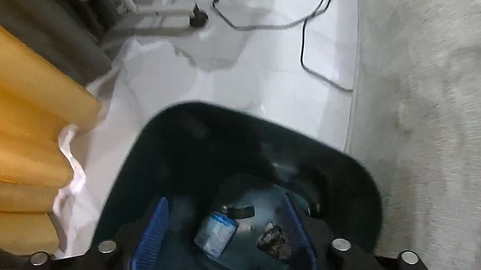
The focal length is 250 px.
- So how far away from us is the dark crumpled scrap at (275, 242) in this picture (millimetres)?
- About 396 mm.
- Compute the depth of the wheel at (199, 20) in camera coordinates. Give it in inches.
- Around 23 in.
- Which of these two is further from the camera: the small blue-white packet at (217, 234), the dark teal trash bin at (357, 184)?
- The small blue-white packet, I'd say.
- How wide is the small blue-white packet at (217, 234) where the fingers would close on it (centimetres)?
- Best guess: 6 cm.
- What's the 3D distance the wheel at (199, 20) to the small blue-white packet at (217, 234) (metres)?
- About 0.50 m, straight-line.
